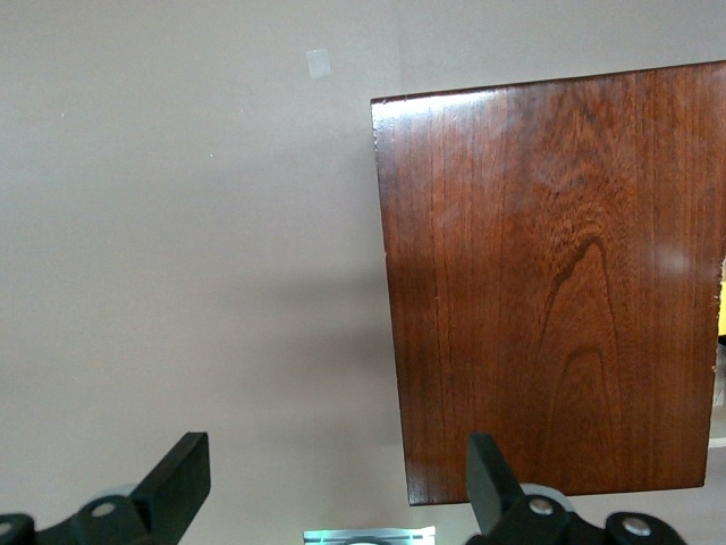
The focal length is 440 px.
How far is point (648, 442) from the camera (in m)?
0.365
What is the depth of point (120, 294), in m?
0.570
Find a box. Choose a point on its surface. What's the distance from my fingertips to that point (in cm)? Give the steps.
Where the fingertips would meet: at (338, 443), depth ≈ 16.4 cm
Box: at (556, 284), depth ≈ 33.5 cm
Forward = object depth − fingertip depth = 33.5 − 16.4 = 17.1 cm
Right of the fingertips ≈ 15.6 cm
Down from the fingertips ≈ -5.7 cm
Straight-line distance = √(forward² + right² + down²) = √(17.1² + 15.6² + (-5.7)²) = 23.8 cm
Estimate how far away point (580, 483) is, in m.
0.376
